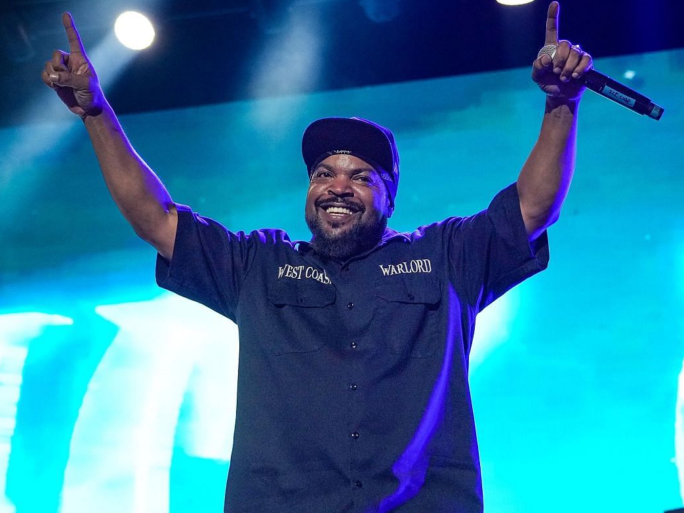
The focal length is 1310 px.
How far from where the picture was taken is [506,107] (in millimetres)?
5933

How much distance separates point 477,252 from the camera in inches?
90.8

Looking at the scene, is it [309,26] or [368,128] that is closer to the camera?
[368,128]

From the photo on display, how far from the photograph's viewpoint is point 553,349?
558cm

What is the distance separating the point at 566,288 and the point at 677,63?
1.16m

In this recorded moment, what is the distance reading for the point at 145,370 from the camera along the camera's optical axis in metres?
5.86

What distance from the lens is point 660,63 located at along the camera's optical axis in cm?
587

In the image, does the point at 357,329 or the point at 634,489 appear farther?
the point at 634,489

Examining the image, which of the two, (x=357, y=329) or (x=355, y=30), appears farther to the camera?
(x=355, y=30)

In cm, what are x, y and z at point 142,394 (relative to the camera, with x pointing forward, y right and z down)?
(583, -88, 61)

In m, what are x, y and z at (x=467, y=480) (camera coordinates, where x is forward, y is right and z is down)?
(2.09, 0.20, 0.36)

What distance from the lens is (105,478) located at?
5779 millimetres

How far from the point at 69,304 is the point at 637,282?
101 inches

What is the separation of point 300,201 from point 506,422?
137 cm

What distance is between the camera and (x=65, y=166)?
20.8ft

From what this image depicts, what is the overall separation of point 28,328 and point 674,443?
2.93m

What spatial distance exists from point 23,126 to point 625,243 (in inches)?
116

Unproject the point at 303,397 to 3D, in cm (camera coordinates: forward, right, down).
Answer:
(211, -6, 23)

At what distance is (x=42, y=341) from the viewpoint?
6.04 m

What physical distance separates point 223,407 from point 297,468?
12.3 ft

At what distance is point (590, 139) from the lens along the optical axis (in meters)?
5.80
